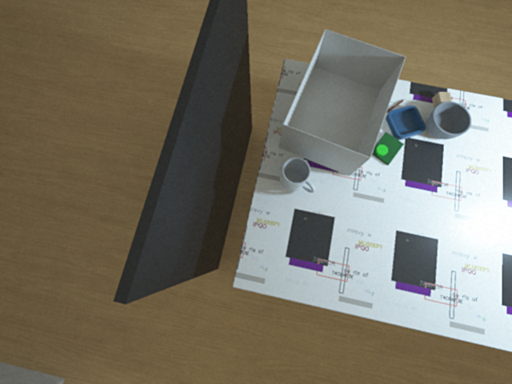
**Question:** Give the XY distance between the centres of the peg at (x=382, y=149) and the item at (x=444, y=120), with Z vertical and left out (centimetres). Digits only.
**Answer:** 22.5

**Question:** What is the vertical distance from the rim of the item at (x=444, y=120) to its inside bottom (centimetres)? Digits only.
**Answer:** 5.0

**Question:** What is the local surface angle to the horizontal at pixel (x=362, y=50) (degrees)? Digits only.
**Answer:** 90

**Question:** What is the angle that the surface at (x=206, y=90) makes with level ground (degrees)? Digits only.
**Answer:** 90

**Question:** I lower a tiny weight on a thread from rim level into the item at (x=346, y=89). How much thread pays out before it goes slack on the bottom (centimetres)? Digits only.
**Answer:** 15.5

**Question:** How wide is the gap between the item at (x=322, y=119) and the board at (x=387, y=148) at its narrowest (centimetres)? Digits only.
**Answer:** 3.4

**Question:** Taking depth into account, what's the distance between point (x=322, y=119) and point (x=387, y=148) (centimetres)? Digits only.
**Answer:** 22.3

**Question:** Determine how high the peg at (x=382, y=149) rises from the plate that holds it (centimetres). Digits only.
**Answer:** 1.0

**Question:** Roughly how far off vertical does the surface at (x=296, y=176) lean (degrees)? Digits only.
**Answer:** 90

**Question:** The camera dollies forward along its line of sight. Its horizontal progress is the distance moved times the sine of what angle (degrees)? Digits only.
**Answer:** 13

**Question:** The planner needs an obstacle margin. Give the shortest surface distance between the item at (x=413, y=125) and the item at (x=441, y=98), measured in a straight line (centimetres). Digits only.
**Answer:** 7.0

